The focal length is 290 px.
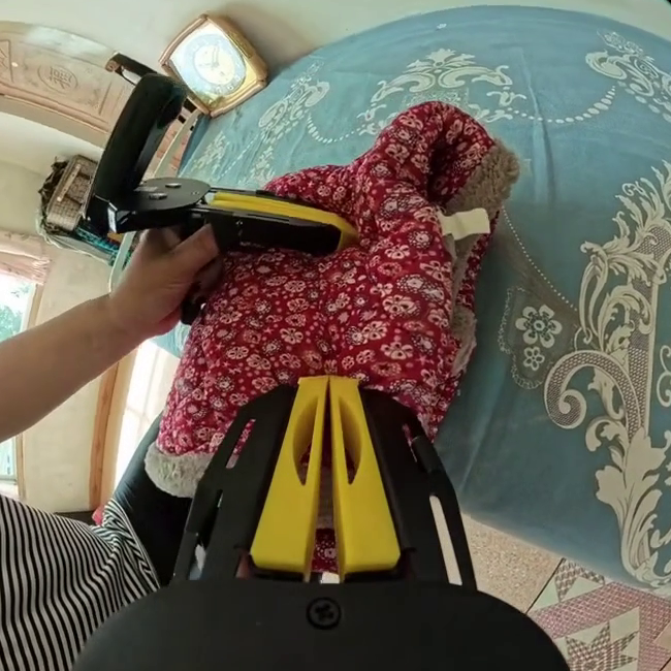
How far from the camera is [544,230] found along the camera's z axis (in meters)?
0.21

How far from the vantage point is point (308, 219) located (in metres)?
0.18

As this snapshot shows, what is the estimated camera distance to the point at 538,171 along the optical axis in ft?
0.76

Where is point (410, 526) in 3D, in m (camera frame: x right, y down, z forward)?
(0.019, 0.046, 0.059)

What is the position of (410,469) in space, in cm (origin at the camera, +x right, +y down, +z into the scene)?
(2.2, 3.8, 7.6)

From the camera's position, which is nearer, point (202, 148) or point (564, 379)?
point (564, 379)

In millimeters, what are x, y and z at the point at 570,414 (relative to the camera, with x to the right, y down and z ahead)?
(172, 48, 165)

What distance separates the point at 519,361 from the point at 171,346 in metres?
0.59

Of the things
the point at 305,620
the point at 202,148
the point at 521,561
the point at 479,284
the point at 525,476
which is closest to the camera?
the point at 305,620

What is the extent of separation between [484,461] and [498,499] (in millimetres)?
31

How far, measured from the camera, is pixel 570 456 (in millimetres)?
155

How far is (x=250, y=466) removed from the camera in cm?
7.3

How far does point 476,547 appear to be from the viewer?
0.53 m

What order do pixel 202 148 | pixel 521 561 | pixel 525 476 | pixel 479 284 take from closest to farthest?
pixel 525 476 → pixel 479 284 → pixel 521 561 → pixel 202 148

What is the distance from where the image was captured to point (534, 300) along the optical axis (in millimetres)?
206

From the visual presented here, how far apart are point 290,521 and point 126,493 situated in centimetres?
50.1

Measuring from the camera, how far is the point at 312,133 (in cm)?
47.1

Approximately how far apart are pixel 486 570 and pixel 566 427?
0.62 metres

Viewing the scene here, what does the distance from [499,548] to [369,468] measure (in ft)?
2.37

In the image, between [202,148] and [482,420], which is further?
[202,148]

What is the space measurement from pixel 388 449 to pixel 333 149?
474 millimetres

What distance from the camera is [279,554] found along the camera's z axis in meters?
0.05
